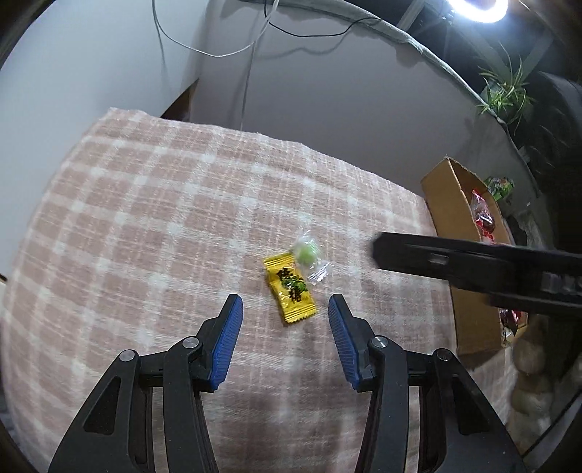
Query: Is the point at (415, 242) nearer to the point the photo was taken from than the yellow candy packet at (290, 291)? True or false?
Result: true
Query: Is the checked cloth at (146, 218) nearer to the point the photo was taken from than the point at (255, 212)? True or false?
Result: true
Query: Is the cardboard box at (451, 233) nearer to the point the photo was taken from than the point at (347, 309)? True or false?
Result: false
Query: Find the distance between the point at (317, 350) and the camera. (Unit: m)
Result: Close to 0.143 m.
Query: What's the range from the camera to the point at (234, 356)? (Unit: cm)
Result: Maybe 12.5 cm.
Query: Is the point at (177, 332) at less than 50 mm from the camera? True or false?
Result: false
